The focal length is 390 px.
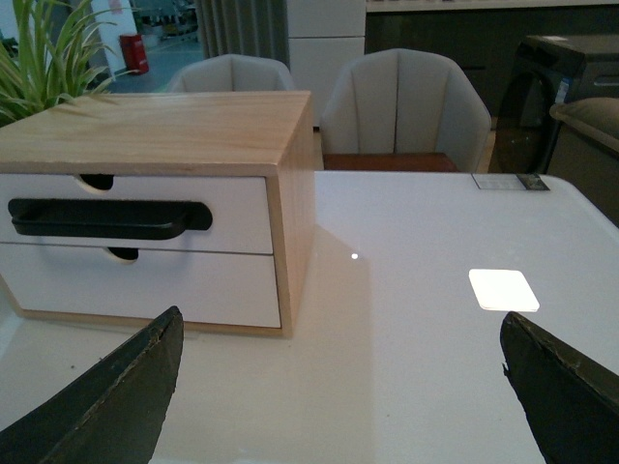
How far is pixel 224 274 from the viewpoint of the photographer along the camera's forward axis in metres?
0.393

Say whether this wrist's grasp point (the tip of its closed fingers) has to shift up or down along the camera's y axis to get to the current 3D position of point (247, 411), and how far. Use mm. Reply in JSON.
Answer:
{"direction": "down", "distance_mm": 150}

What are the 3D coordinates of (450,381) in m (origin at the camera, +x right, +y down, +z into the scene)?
(0.148, 0.153, 0.403)

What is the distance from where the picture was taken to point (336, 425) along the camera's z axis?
1.198ft

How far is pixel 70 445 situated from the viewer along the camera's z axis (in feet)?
0.195

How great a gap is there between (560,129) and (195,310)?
5.912 feet

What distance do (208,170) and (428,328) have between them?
317 mm

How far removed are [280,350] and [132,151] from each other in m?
0.260

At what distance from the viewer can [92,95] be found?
57.7 cm

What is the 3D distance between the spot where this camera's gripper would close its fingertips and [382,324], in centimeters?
39.1

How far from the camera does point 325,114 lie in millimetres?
1158

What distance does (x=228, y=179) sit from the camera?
0.334 meters

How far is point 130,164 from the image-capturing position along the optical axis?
339mm

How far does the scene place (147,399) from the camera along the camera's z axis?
81 mm

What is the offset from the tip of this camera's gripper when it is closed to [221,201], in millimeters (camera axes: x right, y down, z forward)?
(-88, -54, 246)

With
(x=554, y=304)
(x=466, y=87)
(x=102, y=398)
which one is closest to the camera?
(x=102, y=398)

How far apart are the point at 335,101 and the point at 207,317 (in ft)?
2.907

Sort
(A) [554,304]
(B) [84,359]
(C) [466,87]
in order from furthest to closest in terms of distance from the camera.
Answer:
(C) [466,87] → (A) [554,304] → (B) [84,359]

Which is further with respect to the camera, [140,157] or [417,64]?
[417,64]

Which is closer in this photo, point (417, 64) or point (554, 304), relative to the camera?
point (554, 304)

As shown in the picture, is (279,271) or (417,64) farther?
(417,64)

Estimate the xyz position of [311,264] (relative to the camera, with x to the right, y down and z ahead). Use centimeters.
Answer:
(0.3, 4.2, 57.9)

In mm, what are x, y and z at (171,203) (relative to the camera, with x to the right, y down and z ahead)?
(-126, -30, 352)

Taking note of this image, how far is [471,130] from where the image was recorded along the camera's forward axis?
42.72 inches

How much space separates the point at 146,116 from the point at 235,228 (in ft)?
0.723

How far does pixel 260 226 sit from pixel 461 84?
39.27 inches

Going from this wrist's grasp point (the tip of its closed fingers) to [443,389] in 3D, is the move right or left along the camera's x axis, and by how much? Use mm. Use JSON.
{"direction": "right", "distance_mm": 130}
